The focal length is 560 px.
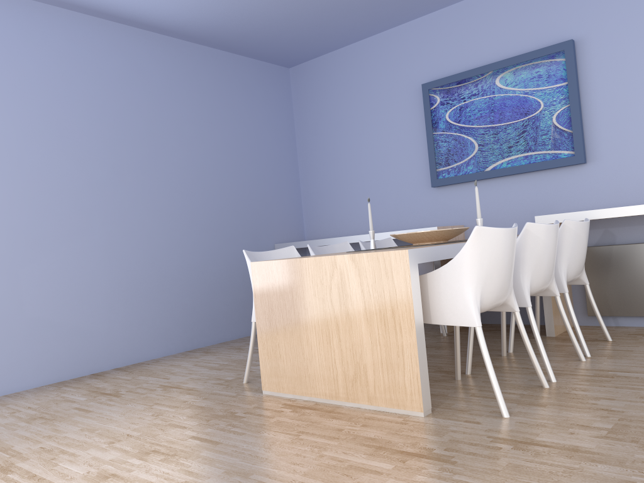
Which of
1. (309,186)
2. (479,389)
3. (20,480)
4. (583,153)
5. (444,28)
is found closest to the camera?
(20,480)

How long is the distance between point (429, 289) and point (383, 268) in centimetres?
23

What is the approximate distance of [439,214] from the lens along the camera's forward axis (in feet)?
16.0

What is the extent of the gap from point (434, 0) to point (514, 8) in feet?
2.08

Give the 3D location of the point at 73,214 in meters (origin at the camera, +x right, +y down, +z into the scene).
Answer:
(-1.80, -0.19, 4.05)

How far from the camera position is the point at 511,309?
269cm

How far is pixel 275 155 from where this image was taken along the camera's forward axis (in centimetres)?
568

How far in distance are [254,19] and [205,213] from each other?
5.56ft

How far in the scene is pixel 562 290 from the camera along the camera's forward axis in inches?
129

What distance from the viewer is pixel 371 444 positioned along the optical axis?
2.11 metres

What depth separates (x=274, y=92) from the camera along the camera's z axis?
18.8 ft

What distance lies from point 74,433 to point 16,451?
0.26m

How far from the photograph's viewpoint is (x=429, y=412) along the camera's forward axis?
2418 mm

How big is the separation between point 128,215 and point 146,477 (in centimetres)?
275

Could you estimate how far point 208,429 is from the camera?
2482 millimetres

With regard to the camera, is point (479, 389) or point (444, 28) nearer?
point (479, 389)

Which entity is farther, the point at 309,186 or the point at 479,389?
the point at 309,186

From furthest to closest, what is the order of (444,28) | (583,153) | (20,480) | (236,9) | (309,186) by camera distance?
(309,186), (444,28), (236,9), (583,153), (20,480)

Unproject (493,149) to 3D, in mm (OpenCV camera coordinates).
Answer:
(1371, -737, 4463)

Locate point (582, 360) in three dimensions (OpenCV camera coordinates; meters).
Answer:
(1.44, 0.66, 3.09)

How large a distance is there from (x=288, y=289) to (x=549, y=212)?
2425 millimetres

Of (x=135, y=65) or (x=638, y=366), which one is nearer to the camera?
(x=638, y=366)

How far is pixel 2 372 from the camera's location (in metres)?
3.62
